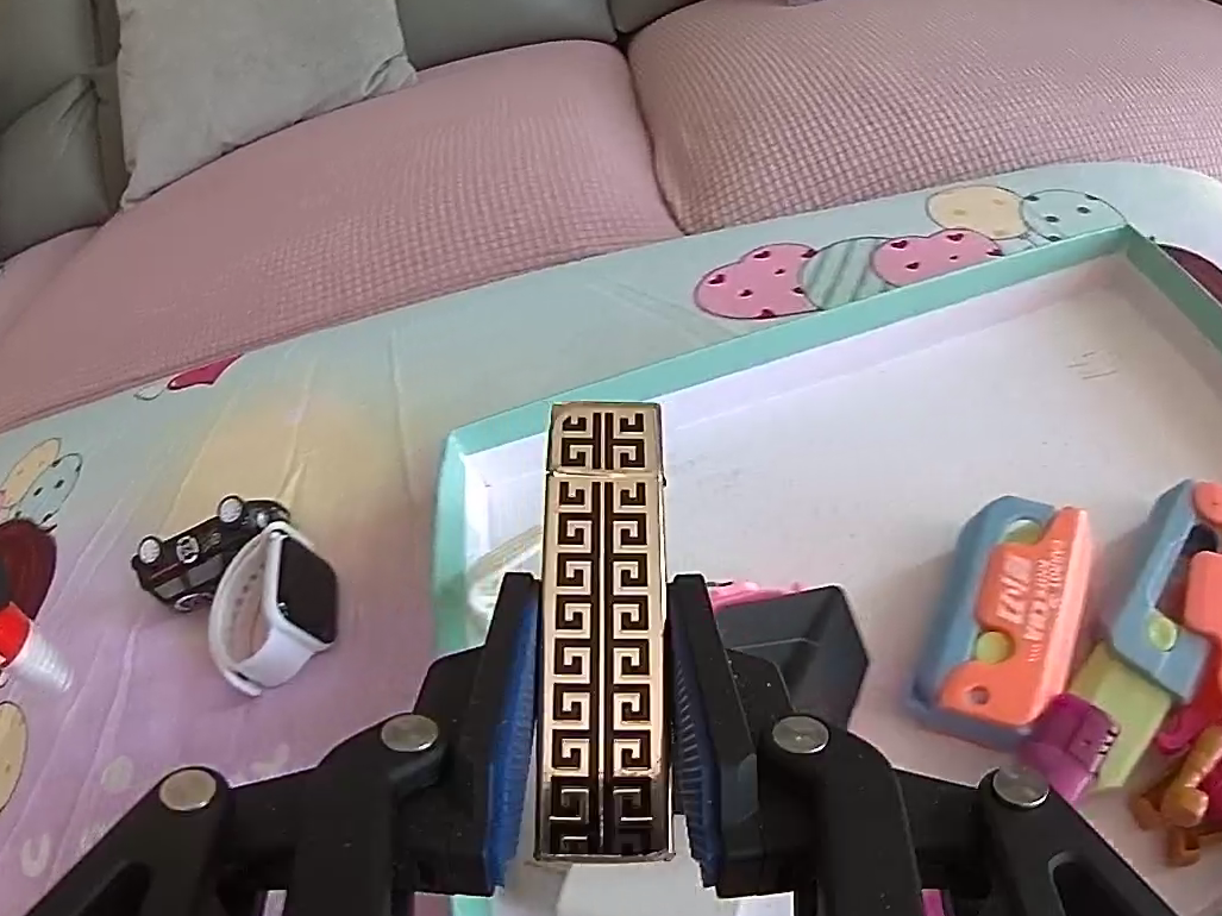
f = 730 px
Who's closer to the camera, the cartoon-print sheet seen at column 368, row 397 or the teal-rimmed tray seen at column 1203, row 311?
teal-rimmed tray

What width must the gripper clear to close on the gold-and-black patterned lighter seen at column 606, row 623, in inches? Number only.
0.7

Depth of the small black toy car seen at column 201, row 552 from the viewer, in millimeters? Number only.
260

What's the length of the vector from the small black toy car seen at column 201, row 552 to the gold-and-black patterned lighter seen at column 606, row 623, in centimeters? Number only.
22.3

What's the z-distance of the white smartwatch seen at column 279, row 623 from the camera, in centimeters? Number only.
22.7

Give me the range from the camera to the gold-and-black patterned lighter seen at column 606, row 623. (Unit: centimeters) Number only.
10.6

